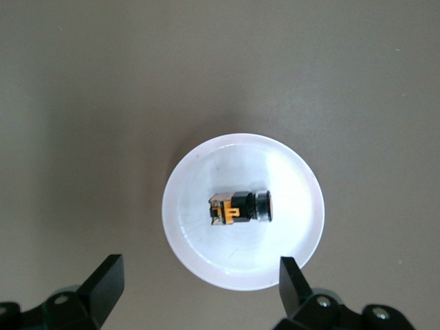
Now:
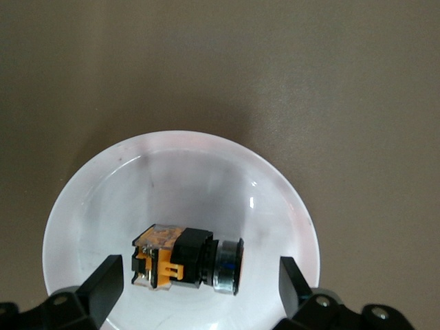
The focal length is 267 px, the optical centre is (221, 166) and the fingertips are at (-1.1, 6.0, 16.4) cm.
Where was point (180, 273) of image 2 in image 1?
[237, 212]
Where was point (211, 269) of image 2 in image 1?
[254, 207]
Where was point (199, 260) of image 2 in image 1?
[246, 204]
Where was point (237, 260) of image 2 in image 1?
[268, 202]
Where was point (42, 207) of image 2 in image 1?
[156, 191]
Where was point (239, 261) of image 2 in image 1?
[269, 202]
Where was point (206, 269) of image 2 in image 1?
[251, 208]
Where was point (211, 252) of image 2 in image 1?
[252, 199]
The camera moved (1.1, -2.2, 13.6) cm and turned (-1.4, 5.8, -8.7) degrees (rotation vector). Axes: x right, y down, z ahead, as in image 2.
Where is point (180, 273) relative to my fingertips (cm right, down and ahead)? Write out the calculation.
Match in image 1: (237, 212)
Lens distortion: small
Corrected for the turn = (237, 212) rotated by (1.4, -5.8, 8.7) degrees = (203, 205)
Shift in y = 205 − 273 = -68 px
Pixels from centre = 205 − 166 = 39 px
Depth = (focal length × move down − pixels from centre × move ahead) / shift = (267 × (-2.2) − 39 × 13.6) / (-68) = (-587.4 − 530.4) / (-68) = -1117.8 / (-68) = 16.4 cm
Right of the camera = (x − centre x) × depth / focal length = (180 − 221) × 16.4 / 267 = -2.5 cm
Down from the camera = (y − centre y) × depth / focal length = (273 − 166) × 16.4 / 267 = 6.6 cm
From the fingertips = (right, down, depth) − fingertips = (-2.5, 6.6, 16.4) − (-1.1, 6.0, 16.4) = (-1.4, 0.6, 0.0) cm
Between the fingers? yes
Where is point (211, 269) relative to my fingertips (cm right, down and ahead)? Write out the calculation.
Match in image 1: (254, 207)
Lens distortion: small
Corrected for the turn = (254, 207) rotated by (1.4, -5.8, 8.7) degrees = (221, 203)
Shift in y = 203 − 269 = -66 px
Pixels from centre = 203 − 166 = 37 px
Depth = (focal length × move down − pixels from centre × move ahead) / shift = (267 × (-2.2) − 37 × 13.6) / (-66) = (-587.4 − 503.2) / (-66) = -1090.6 / (-66) = 16.5 cm
Right of the camera = (x − centre x) × depth / focal length = (211 − 221) × 16.5 / 267 = -0.6 cm
Down from the camera = (y − centre y) × depth / focal length = (269 − 166) × 16.5 / 267 = 6.4 cm
From the fingertips = (right, down, depth) − fingertips = (-0.6, 6.4, 16.5) − (-1.1, 6.0, 16.4) = (0.5, 0.4, 0.1) cm
Between the fingers? yes
